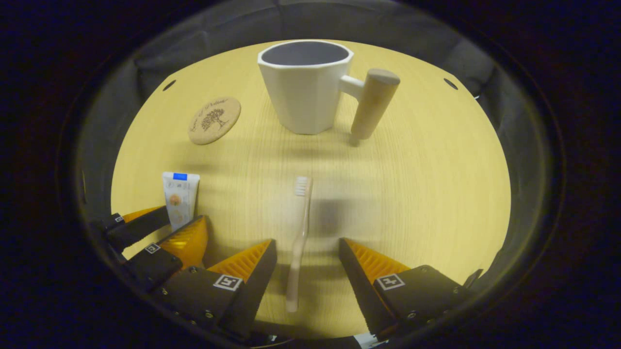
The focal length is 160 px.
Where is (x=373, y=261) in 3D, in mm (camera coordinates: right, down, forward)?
(50, 61, 101)

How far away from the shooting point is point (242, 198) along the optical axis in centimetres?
16.7

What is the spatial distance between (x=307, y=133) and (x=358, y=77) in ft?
0.59

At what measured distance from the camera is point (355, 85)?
93 mm

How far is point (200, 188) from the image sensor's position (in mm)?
169

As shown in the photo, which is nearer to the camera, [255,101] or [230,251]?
[230,251]

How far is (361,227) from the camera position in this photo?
0.16 m

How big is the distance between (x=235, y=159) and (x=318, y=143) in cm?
10.1

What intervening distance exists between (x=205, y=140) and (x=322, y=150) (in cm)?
16.0

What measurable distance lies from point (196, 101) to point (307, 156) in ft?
0.83

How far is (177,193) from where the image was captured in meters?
0.15

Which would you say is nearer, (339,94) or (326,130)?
(339,94)

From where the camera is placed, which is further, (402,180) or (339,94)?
(402,180)

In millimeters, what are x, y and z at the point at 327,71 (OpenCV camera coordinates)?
(15, -97, 85)

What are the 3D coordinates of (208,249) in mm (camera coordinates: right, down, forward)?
(-119, 84, 156)

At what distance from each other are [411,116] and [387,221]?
0.19 m

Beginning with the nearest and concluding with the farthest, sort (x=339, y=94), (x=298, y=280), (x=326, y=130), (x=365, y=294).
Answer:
(x=365, y=294)
(x=339, y=94)
(x=298, y=280)
(x=326, y=130)

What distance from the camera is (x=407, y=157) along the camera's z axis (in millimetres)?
171

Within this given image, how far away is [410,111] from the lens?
0.619ft

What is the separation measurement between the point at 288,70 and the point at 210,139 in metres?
0.16

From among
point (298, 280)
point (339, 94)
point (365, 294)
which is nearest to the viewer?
point (365, 294)

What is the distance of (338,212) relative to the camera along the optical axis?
0.16 m

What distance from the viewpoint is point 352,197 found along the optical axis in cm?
16.4
